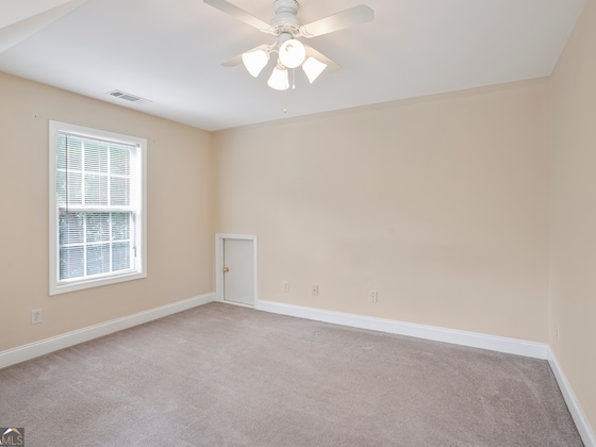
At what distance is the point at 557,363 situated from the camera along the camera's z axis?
259 cm

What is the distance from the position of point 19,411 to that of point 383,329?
10.3 feet

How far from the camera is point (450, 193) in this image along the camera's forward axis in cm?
327

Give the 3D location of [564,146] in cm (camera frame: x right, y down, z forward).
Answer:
(193, -56, 238)

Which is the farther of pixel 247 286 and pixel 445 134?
pixel 247 286

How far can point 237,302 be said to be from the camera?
4698 millimetres

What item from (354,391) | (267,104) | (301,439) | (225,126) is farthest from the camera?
(225,126)

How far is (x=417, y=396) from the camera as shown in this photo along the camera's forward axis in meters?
2.35

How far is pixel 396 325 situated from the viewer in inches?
140

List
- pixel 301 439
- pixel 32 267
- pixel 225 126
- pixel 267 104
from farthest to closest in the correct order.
pixel 225 126, pixel 267 104, pixel 32 267, pixel 301 439

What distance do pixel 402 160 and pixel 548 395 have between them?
7.61 ft

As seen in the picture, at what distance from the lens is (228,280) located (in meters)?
4.81

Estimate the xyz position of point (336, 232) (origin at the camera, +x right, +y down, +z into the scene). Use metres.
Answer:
(0.46, 0.11, 3.90)

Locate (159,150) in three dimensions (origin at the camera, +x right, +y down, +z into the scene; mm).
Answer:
(-1720, -903, 4051)

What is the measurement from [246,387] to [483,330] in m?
2.30

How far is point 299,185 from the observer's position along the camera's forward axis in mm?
4140

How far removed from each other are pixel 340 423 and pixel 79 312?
2.78 metres

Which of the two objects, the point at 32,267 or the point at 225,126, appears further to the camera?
the point at 225,126

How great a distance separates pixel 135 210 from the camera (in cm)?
387

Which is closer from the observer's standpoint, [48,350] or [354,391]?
[354,391]

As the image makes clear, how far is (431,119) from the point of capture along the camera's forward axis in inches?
132

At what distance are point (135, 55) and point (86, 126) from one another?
1.33 m

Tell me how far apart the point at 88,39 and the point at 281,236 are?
2.79m
